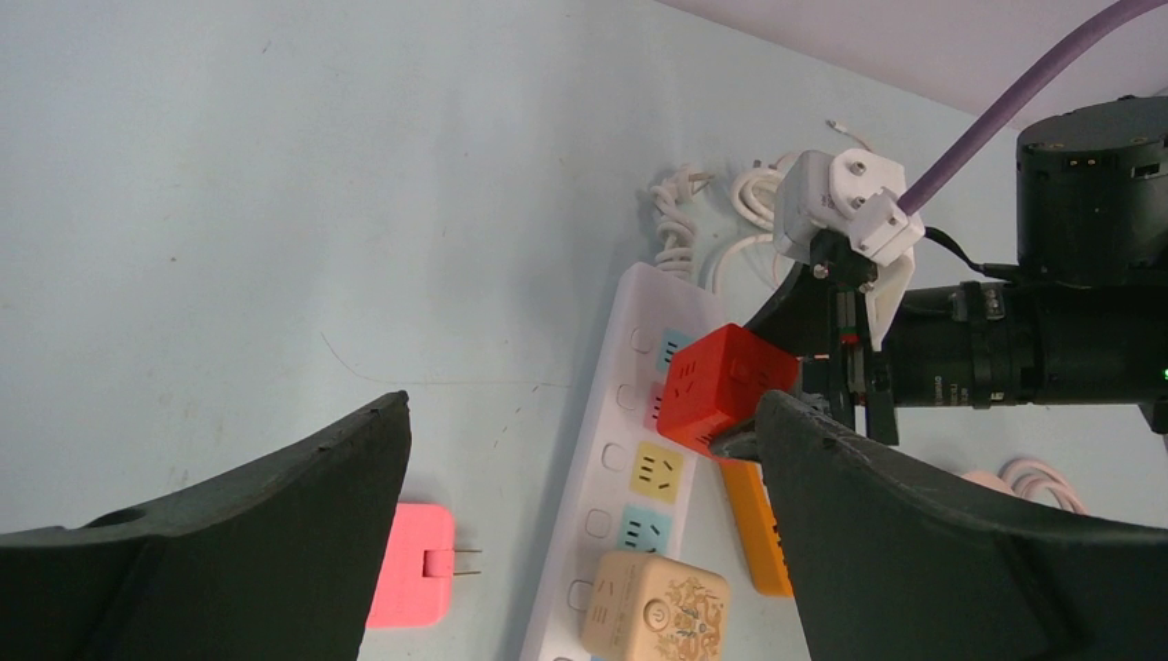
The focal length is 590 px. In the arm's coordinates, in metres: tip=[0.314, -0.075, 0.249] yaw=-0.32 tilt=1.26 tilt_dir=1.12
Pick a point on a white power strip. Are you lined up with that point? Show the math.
White power strip: at (630, 478)
Spot straight below the gripper: (443, 495)
Offset right in the image: about 0.111 m
Offset up in the image: about 0.011 m
Image right, in the arm's axes = (cos(yaw), sin(yaw)) = (cos(-0.32), sin(-0.32)) = (0.949, -0.315)
Image up, in the arm's axes = (-sin(yaw), cos(yaw)) = (0.315, 0.949)
Move = offset right * image right + offset up * image up = 0.111 * (0.949, -0.315) + 0.011 * (0.315, 0.949) = (0.109, -0.025) m
New position = tip + move = (0.314, -0.075) + (0.109, -0.025) = (0.423, -0.100) m
Distance to move = sqrt(0.109^2 + (-0.025)^2) = 0.112 m
Lined up (within 0.02 m)? 0.112 >= 0.02, so no
